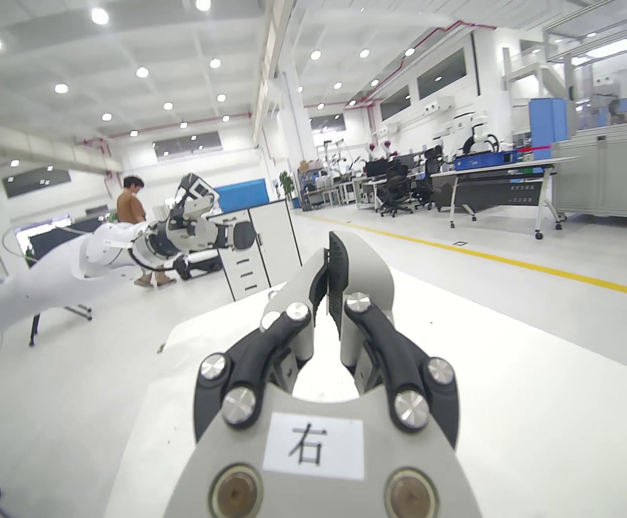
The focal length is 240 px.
[INFO] lens-to-pixel x=408, y=268 distance: 2.14m
[INFO] measured depth of pixel x=155, y=460: 0.27m
[INFO] pixel x=397, y=170 ↔ pixel x=118, y=396 distance: 4.56m
[INFO] pixel x=365, y=81 depth beyond pixel x=209, y=231: 5.26m
